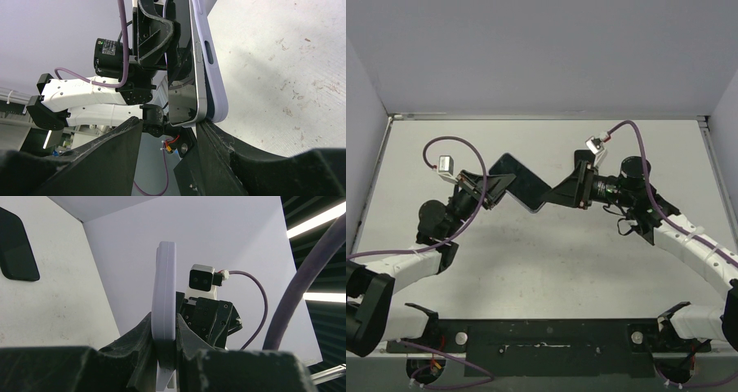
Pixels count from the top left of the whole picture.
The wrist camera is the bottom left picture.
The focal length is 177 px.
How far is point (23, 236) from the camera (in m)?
0.383
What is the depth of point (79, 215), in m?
0.766
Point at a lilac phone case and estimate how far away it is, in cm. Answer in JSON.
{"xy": [164, 290], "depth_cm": 9.7}
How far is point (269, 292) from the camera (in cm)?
83.4
